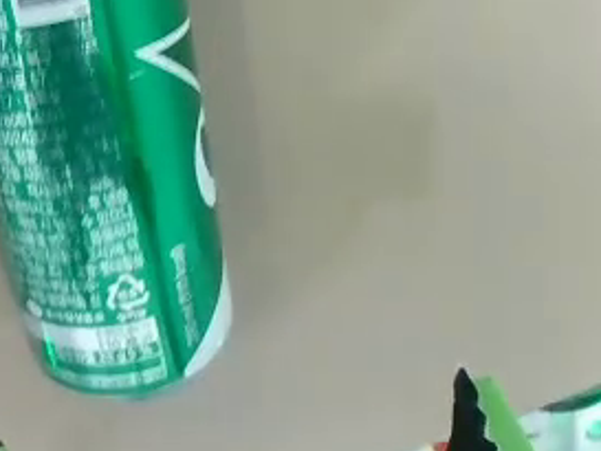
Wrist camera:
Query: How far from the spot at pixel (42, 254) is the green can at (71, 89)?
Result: Taking depth into account, the green can at (71, 89) and the spot at pixel (42, 254) are 3.8 centimeters apart.
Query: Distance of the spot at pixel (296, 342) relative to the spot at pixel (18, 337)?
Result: distance from the spot at pixel (18, 337) to the spot at pixel (296, 342) is roughly 8.8 centimeters
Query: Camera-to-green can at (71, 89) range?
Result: The green can at (71, 89) is at a depth of 13.9 centimeters.
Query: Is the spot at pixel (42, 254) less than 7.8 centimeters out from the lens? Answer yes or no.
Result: no
